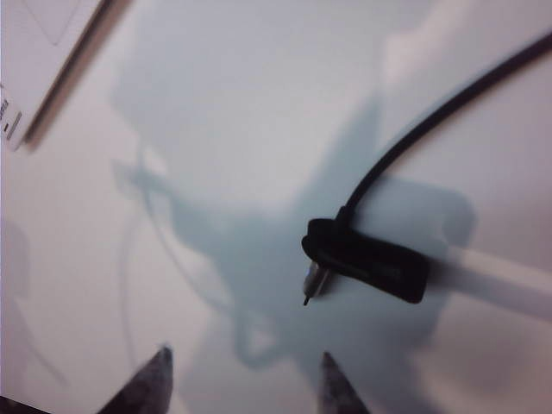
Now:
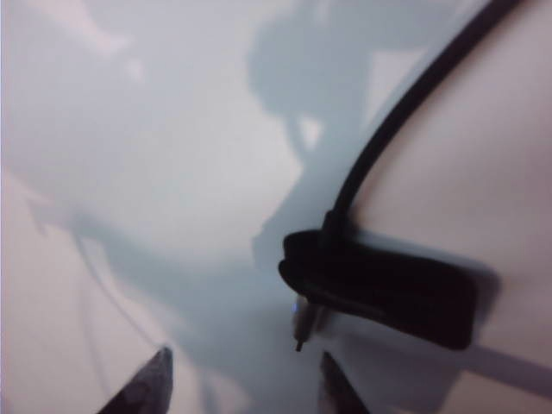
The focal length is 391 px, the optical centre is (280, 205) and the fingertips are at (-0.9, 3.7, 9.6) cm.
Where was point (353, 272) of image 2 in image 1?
[355, 249]
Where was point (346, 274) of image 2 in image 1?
[350, 249]
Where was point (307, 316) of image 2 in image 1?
[316, 277]
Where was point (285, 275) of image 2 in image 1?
[305, 247]
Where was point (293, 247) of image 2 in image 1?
[313, 227]
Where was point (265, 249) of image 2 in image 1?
[294, 226]
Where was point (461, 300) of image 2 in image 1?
[421, 272]
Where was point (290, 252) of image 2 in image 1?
[311, 231]
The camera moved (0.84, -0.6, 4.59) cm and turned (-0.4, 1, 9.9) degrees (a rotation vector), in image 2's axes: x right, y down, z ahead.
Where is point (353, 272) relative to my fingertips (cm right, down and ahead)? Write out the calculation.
Same point in image 1: (355, 249)
Lens distortion: small
With the camera's turn undone = (355, 249) rotated by (0.4, -1, -9.9) degrees = (354, 233)
Parallax in y = 233 - 272 = -39 px
Pixels from centre = 233 - 205 = 28 px
Depth = (focal length * move down - pixels from centre * move ahead) / parallax = (391 * (-0.6) - 28 * 4.59) / (-39) = (-234.6 - 128.52) / (-39) = -363.12 / (-39) = 9.3 cm
Right of the camera = (x - centre x) * depth / focal length = (353 - 280) * 9.3 / 391 = 1.7 cm
Down from the camera = (y - centre y) * depth / focal length = (272 - 205) * 9.3 / 391 = 1.6 cm
From the fingertips = (right, down, depth) - fingertips = (1.7, 1.6, 9.3) - (-0.9, 3.7, 9.6) = (2.6, -2.1, -0.3) cm
Between the fingers? no
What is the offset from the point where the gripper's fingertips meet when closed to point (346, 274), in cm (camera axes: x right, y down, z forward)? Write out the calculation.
Same point in image 1: (350, 249)
Lens distortion: small
With the camera's turn undone = (350, 249) rotated by (0.4, -1, -9.9) degrees = (349, 234)
Parallax in y = 234 - 274 = -40 px
Pixels from centre = 234 - 205 = 29 px
Depth = (focal length * move down - pixels from centre * move ahead) / parallax = (391 * (-0.6) - 29 * 4.59) / (-40) = (-234.6 - 133.11) / (-40) = -367.71 / (-40) = 9.2 cm
Right of the camera = (x - centre x) * depth / focal length = (346 - 280) * 9.2 / 391 = 1.6 cm
Down from the camera = (y - centre y) * depth / focal length = (274 - 205) * 9.2 / 391 = 1.6 cm
From the fingertips = (right, down, depth) - fingertips = (1.6, 1.6, 9.2) - (-0.9, 3.7, 9.6) = (2.5, -2.1, -0.4) cm
Between the fingers? no
